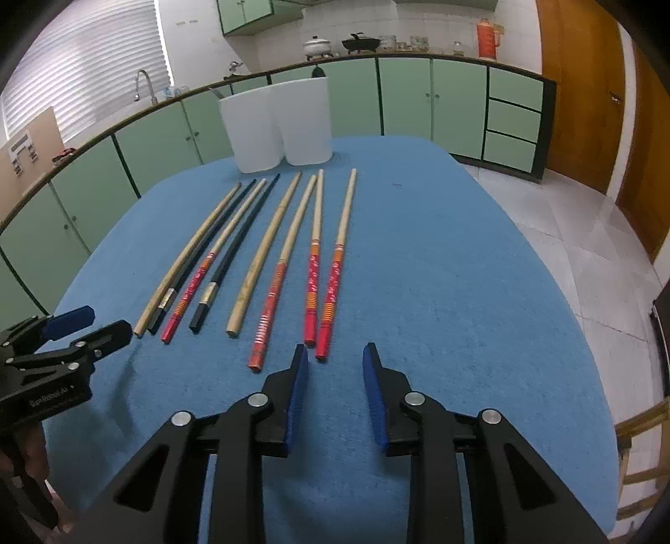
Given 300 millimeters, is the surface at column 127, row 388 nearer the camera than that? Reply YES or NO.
YES

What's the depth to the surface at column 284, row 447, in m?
0.06

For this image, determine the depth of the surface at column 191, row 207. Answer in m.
0.29

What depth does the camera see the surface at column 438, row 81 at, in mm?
1139

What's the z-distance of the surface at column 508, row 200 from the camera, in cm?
113

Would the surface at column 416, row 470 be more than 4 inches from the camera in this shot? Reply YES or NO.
NO

